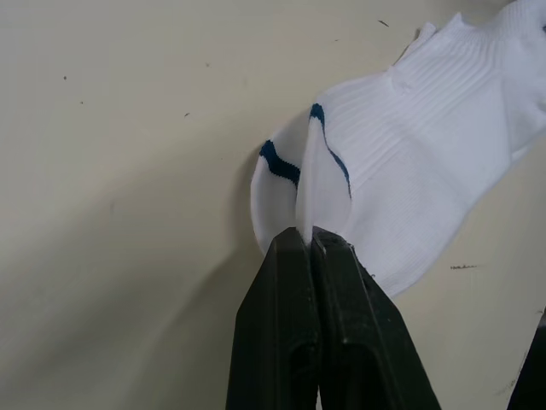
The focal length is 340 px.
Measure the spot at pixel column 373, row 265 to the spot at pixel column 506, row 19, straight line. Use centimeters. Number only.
20.1
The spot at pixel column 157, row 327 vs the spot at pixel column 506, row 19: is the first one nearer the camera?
Yes.
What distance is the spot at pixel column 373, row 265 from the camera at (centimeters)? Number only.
11.7
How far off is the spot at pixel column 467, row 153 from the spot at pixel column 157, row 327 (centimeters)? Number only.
14.8
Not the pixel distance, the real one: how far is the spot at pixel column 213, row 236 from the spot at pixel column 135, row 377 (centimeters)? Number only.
4.8
